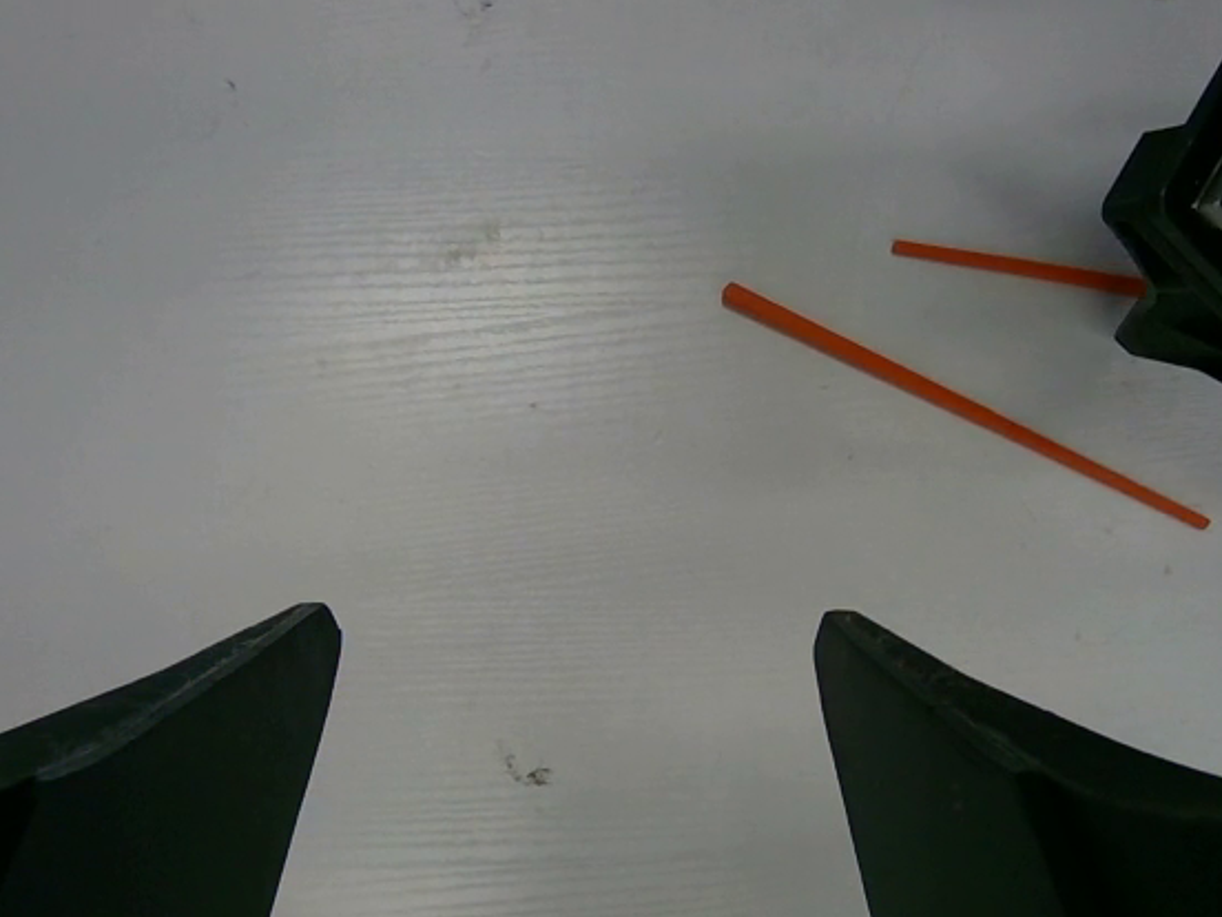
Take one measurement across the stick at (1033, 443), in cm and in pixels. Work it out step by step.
Physical size ~ 18.5 cm
Edges: (725, 292), (1204, 527)
Size in pixels = sqrt((1204 - 725)**2 + (527 - 292)**2) = 534 px
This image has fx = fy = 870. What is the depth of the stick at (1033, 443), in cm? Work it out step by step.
Distance from the camera = focal length * physical size / size in pixels = 870 * 18.5 / 534 = 30.1 cm
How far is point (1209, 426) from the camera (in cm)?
30.0
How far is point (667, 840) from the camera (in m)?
0.301
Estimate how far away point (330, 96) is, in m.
0.304
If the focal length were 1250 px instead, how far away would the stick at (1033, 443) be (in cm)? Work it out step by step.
Distance from the camera = focal length * physical size / size in pixels = 1250 * 18.5 / 534 = 43.3 cm
